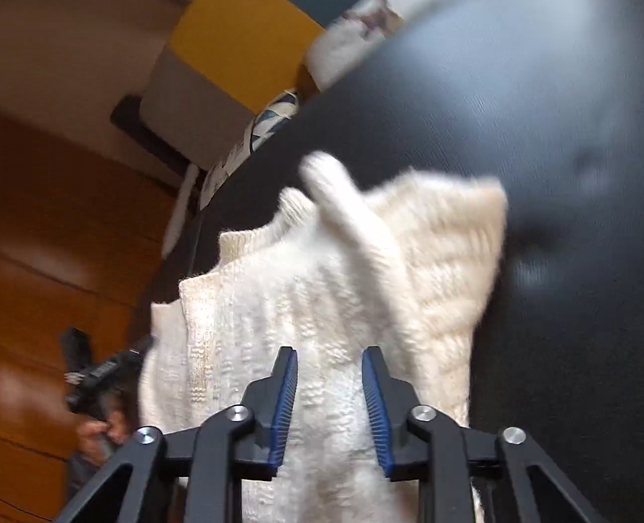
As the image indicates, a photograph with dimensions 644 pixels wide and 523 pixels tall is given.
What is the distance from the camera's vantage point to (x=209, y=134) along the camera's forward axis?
1.007m

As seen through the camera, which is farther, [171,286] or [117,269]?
[117,269]

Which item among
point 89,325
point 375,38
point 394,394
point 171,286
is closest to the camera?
point 394,394

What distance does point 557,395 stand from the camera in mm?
98

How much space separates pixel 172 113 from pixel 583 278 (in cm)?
123.1

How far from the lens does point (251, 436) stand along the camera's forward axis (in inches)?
2.82

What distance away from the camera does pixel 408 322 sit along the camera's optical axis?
125mm

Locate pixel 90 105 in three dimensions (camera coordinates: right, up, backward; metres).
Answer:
(-1.125, 0.771, -1.012)

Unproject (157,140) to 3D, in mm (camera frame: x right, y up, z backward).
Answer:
(-708, 525, -1100)

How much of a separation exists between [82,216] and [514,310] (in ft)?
5.520

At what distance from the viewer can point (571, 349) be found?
0.101 metres

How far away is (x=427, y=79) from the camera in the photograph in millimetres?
240

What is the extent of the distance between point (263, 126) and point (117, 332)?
43.51 inches

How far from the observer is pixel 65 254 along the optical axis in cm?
105.4

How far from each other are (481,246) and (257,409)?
0.128 meters

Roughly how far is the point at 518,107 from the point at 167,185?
71.92 inches

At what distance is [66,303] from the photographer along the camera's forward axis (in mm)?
994

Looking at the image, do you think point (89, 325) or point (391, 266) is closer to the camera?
point (391, 266)

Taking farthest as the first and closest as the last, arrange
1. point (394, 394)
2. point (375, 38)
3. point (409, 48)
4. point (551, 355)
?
point (375, 38), point (409, 48), point (551, 355), point (394, 394)

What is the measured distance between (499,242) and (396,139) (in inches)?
5.67

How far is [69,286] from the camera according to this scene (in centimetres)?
103.2

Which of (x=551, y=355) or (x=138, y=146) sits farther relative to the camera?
(x=138, y=146)

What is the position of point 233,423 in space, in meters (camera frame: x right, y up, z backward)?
(-0.024, -0.043, -0.071)
